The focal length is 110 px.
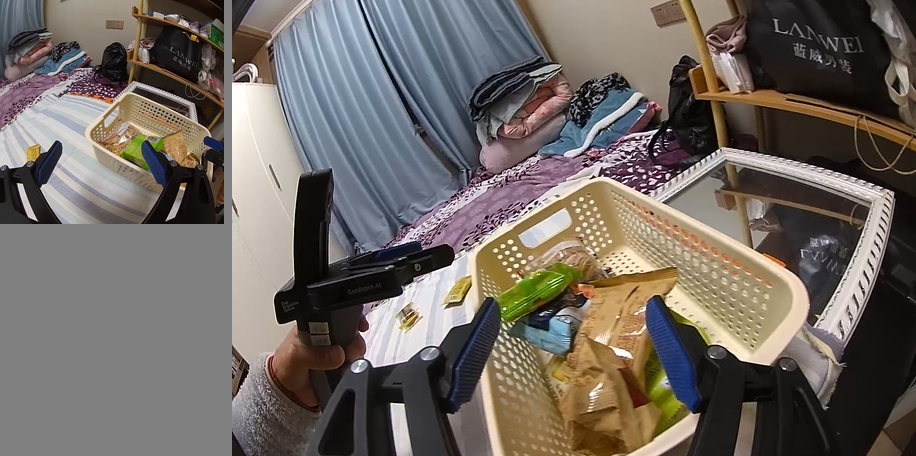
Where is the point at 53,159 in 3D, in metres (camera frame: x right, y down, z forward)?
(-0.052, 0.044, 0.080)

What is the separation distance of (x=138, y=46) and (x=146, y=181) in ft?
2.12

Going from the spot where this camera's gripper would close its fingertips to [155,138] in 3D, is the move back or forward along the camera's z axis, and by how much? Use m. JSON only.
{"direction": "forward", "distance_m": 0.055}

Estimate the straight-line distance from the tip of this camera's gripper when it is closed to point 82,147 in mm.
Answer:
163

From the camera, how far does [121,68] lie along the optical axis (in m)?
0.74

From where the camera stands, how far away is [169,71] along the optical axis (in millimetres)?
554

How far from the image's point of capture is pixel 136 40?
0.51 metres

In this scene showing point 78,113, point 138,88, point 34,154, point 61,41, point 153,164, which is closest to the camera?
point 153,164

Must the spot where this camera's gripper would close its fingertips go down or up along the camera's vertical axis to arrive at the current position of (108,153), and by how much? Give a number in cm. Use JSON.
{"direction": "down", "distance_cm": 2.8}

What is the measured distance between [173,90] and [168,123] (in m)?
0.67

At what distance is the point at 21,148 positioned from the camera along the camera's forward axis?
0.772 ft

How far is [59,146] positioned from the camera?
95 millimetres

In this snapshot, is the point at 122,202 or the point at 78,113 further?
the point at 78,113

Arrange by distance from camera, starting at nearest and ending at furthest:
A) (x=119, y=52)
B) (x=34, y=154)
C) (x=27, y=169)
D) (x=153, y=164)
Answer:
(x=27, y=169), (x=153, y=164), (x=34, y=154), (x=119, y=52)

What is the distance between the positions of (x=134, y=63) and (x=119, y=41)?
0.40 m

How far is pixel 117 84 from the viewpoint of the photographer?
2.408 feet

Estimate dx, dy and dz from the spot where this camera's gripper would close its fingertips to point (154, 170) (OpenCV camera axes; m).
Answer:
(0.053, 0.015, -0.051)

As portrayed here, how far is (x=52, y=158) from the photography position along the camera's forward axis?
0.08 m

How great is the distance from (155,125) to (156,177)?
25.0 cm

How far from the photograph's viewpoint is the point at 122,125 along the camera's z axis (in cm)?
24.9

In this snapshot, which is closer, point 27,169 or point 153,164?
point 27,169

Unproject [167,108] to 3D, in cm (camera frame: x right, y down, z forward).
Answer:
(14.9, -0.9, 25.7)

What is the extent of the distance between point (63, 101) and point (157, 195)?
1.660 feet

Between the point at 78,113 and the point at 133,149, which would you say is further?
the point at 78,113

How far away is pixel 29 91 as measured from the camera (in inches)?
24.71

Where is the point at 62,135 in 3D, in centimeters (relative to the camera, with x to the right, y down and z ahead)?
(-15.0, 7.1, 29.3)

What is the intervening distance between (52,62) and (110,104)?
941 millimetres
